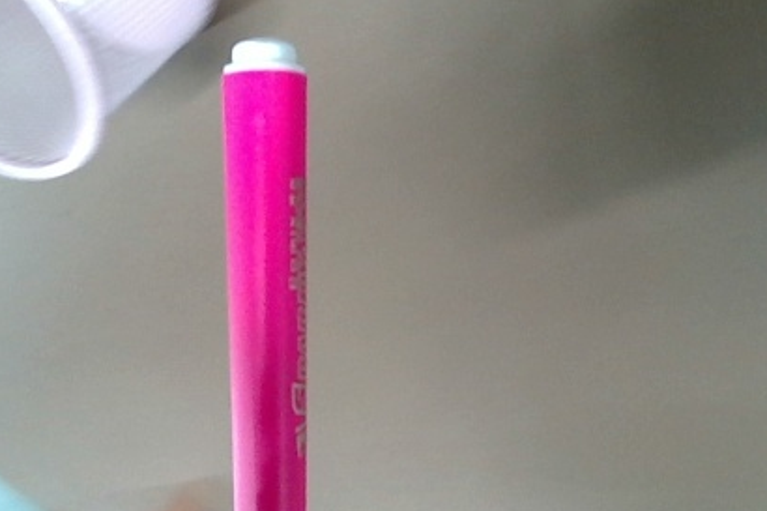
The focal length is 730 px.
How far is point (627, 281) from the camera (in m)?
0.32
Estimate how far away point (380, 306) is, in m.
0.39
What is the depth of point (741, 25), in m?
0.23
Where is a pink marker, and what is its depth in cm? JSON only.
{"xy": [264, 85], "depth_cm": 11.0}
